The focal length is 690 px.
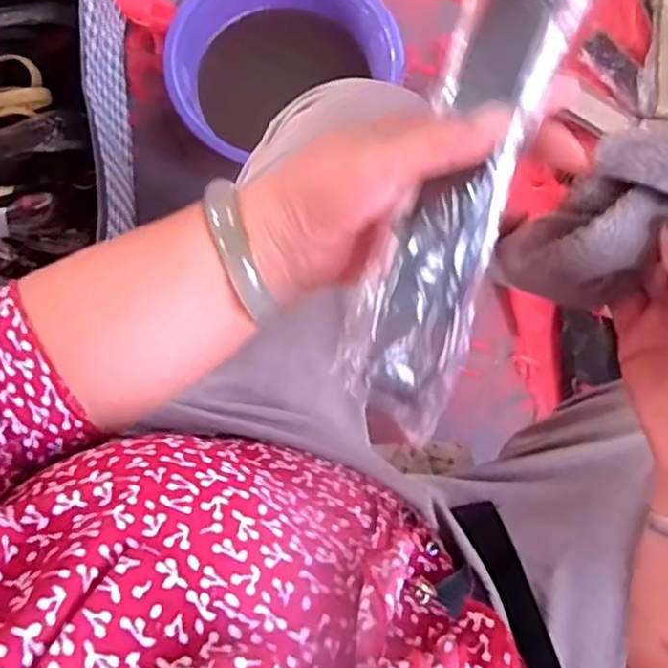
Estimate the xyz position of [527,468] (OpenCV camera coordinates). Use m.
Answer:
(0.134, 0.088, 0.512)

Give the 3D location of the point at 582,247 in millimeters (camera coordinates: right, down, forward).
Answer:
(117, -45, 331)

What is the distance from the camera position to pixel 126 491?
269mm

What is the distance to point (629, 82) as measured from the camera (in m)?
0.96

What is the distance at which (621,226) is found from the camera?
0.32m

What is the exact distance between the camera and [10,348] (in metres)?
0.29

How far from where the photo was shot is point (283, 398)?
464 millimetres

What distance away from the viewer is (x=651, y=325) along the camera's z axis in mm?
341

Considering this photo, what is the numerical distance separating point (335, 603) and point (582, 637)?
24.2cm

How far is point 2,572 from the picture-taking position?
0.23 metres

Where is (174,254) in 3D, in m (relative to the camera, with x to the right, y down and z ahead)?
(-0.069, -0.036, 0.287)

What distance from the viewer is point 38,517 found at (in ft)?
0.85

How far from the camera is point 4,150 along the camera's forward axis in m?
0.83

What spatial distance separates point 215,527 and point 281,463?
0.322ft
